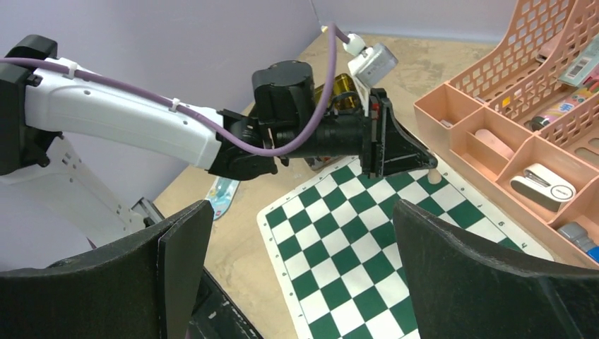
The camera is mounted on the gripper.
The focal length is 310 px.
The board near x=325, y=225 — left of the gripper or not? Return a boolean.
False
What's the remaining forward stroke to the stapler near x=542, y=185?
Approx. 143 millimeters
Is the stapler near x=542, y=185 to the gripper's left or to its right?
Right
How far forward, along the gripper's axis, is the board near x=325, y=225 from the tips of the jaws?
Approx. 177 millimeters
